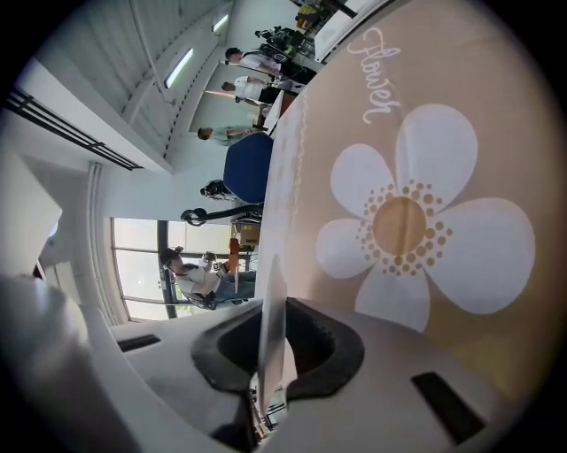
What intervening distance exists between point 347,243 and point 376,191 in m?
0.052

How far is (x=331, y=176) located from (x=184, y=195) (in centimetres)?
376.4

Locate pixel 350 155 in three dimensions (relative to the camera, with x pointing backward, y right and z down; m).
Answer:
(-0.114, 0.066, -0.077)

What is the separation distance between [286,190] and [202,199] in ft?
11.563

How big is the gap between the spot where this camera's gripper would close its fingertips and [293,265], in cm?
9.6

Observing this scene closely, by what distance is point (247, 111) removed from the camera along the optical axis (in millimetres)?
3034

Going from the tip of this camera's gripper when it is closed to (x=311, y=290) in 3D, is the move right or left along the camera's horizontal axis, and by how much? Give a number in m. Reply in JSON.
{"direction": "right", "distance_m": 0.041}

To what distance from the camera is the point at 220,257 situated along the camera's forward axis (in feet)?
11.560

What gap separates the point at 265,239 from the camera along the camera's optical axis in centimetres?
33.8

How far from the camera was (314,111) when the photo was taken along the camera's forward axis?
0.165m

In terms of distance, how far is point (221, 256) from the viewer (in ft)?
11.586

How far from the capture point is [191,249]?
10.687ft

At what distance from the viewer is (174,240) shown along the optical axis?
3.042 m

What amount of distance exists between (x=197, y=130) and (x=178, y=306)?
5016mm

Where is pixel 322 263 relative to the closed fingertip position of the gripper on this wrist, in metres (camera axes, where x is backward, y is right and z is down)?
(-0.039, 0.050, -0.018)

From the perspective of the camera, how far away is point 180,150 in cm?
255.0

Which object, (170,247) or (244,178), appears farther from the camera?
(170,247)

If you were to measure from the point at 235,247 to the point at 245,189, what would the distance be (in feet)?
1.834

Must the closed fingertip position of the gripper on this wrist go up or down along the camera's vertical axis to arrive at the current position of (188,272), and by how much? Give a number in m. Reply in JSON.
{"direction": "down", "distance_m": 0.364}

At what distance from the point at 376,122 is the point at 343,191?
7.2 centimetres

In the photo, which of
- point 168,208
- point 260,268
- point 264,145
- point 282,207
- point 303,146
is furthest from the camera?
point 168,208

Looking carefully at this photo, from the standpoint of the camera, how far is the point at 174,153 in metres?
2.505

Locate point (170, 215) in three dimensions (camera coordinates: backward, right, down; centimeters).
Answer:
(-276.4, -282.8, -43.0)

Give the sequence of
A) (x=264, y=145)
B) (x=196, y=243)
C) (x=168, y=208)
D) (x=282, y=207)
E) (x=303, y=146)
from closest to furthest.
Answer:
(x=303, y=146) < (x=282, y=207) < (x=264, y=145) < (x=168, y=208) < (x=196, y=243)

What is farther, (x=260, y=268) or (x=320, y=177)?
(x=260, y=268)

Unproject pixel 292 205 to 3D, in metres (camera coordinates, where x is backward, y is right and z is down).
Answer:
(-0.216, 0.015, -0.044)

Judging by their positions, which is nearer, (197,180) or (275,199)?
(275,199)
